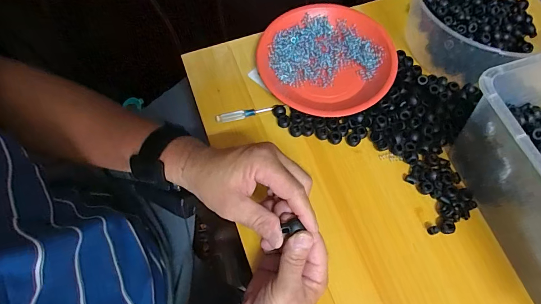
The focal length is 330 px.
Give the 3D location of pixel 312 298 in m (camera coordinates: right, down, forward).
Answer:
(0.042, 0.142, 0.317)

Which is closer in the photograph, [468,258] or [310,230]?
[310,230]

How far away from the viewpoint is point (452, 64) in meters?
0.47

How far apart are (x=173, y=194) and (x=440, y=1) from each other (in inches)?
19.36

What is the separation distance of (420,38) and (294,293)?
43.3 centimetres

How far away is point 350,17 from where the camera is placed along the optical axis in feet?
1.65

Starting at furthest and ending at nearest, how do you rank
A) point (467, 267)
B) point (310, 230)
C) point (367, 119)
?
1. point (367, 119)
2. point (467, 267)
3. point (310, 230)

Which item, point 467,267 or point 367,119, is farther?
point 367,119

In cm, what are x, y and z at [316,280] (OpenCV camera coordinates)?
(4.6, 12.7, 32.3)

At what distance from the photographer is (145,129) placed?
342mm

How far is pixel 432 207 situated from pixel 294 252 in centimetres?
20.2

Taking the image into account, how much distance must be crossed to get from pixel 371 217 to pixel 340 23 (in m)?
0.30

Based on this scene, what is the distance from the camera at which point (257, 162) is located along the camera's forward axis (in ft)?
1.00

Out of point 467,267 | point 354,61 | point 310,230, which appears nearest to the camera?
point 310,230

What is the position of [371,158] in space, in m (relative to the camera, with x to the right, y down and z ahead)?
(0.135, 0.008, 0.430)

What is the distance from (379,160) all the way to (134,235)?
30.7 centimetres

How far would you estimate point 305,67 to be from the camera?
0.49 metres

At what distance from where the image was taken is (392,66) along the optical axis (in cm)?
46.0

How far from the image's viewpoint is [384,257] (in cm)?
37.5

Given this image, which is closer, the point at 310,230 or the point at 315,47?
the point at 310,230

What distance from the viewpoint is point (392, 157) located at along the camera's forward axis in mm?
425

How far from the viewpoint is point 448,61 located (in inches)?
18.67

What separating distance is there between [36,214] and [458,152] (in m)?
0.44
